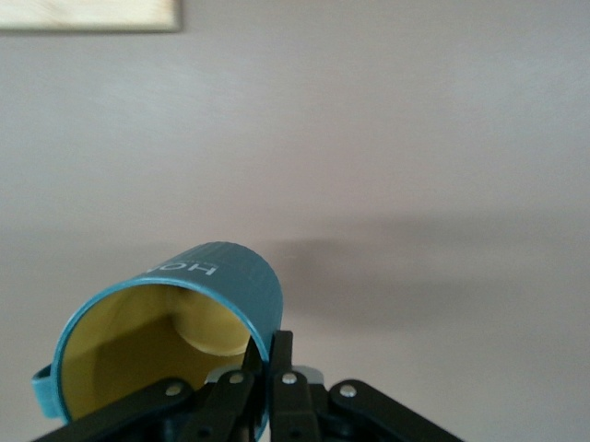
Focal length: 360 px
For this image, determine the depth of the cup at (198, 304).
Approximately 8.7 inches.
Estimate the camera's range to pixel (359, 291).
Around 13.8 inches.
How far do you reckon the cup at (198, 304) is from pixel (146, 302)?
About 1.4 inches apart.
How far back from the lens is pixel (186, 68)?
Approximately 12.4 inches.
Work out how far pixel (271, 230) is from the camera's viewpoint.
It's about 13.4 inches away.
Depth comparison between pixel (146, 302) and pixel (387, 366): which is farther?
Pixel (387, 366), I'd say.
Camera-to-pixel (402, 319) range?
About 14.0 inches.
Report the depth value at pixel (525, 127).
I'd estimate 12.6 inches.
